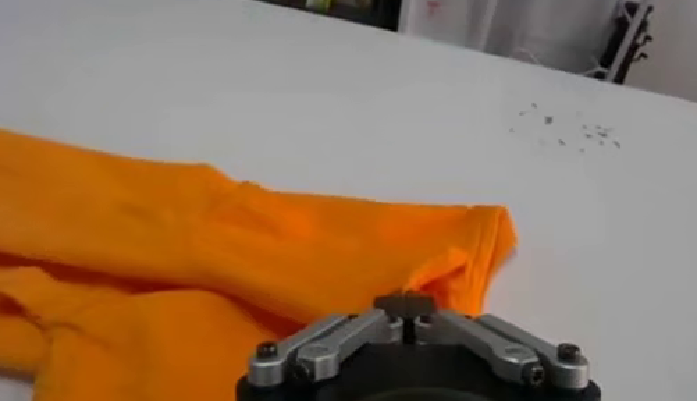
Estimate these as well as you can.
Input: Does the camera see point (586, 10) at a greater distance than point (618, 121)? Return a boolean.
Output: True
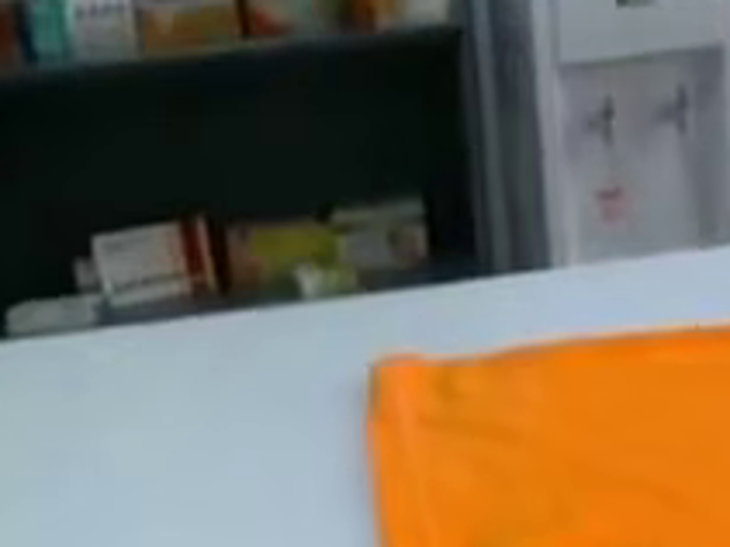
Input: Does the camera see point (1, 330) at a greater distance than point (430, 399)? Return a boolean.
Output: True
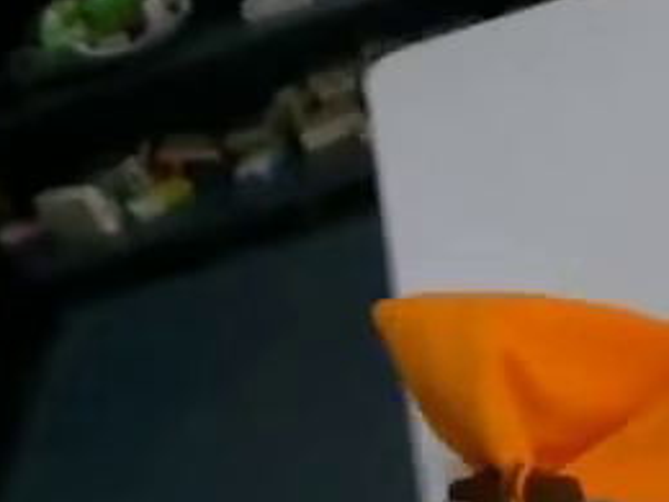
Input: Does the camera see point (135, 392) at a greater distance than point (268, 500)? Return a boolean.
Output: True
